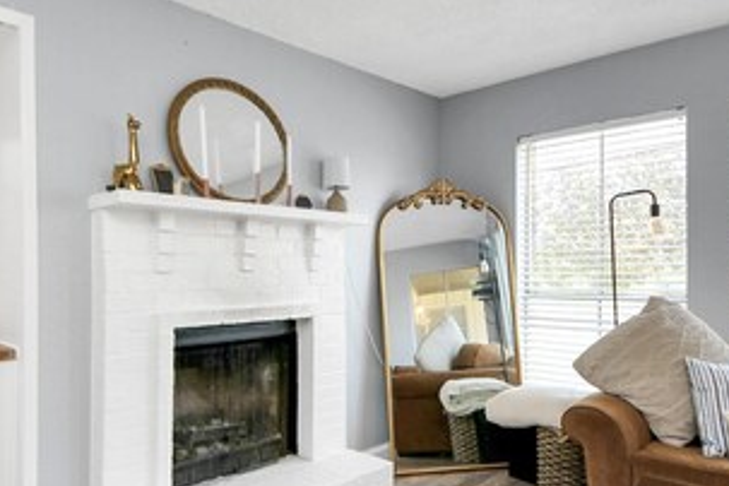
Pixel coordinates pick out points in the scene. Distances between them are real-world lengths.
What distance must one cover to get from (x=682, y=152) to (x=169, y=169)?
2.97 m

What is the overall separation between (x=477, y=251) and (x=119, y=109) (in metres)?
2.63

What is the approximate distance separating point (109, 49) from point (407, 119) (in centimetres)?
236

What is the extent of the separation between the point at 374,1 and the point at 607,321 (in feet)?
8.10

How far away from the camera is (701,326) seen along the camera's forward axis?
128 inches

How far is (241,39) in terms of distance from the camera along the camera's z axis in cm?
317

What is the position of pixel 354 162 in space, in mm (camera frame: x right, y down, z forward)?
(-108, -508, 3900)

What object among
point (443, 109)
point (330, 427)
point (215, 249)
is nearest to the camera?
point (215, 249)

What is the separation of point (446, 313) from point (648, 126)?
1.65 metres

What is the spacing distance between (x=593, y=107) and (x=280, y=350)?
2534 mm

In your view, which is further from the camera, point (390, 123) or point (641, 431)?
point (390, 123)

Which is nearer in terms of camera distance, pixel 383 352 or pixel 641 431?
pixel 641 431

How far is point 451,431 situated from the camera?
400 cm

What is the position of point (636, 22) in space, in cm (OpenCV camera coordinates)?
(141, -117, 359)

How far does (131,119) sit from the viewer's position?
237cm

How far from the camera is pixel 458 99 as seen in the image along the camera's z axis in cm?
470

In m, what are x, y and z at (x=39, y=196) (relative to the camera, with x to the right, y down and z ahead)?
(-1.34, -0.19, 2.22)

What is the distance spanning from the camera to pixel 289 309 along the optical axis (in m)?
3.14

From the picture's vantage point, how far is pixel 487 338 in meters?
4.17

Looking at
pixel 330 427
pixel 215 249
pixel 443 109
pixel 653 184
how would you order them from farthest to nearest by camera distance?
pixel 443 109 → pixel 653 184 → pixel 330 427 → pixel 215 249

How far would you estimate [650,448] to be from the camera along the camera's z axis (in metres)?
2.85

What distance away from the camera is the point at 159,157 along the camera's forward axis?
271 centimetres
